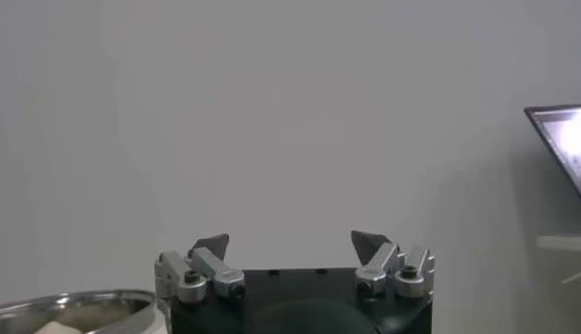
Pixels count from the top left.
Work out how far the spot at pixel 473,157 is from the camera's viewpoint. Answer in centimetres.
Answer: 70.6 cm
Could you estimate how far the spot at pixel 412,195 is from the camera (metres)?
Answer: 0.688 m
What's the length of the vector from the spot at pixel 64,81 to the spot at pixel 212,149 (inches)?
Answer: 14.0 in
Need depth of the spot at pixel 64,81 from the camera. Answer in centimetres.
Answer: 69.1 cm
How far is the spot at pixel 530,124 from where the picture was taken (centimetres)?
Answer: 72.7 cm
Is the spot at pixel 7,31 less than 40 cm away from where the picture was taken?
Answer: no
